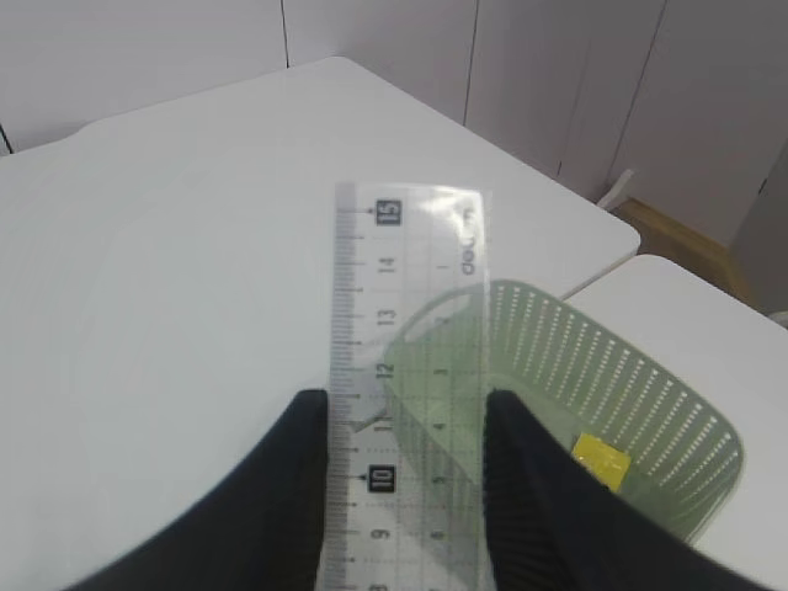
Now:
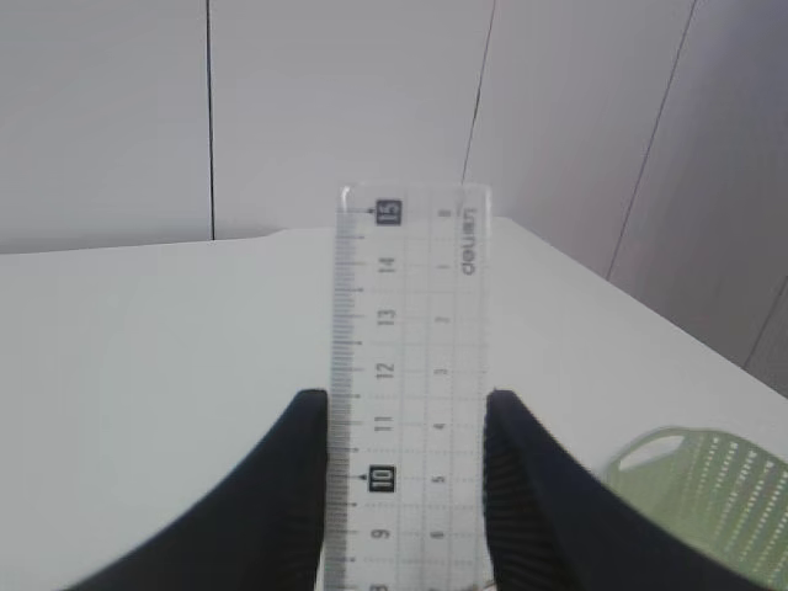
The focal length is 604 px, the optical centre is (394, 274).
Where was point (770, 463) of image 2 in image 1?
[546, 300]
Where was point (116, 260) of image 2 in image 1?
out of view
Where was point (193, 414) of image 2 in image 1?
[6, 366]
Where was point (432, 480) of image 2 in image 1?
moved
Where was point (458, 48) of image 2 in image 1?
out of view
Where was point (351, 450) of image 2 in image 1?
moved
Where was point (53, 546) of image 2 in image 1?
out of view
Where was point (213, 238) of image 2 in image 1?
[11, 151]
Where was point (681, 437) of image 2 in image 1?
[468, 294]
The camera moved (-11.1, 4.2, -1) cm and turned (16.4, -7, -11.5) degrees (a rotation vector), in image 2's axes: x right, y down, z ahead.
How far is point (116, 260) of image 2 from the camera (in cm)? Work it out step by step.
Match in image 1: out of view, so can't triangulate
Depth ≈ 74.2 cm
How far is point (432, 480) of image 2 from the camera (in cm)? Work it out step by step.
Match in image 1: it moved, so can't triangulate
Depth ≈ 11.5 cm
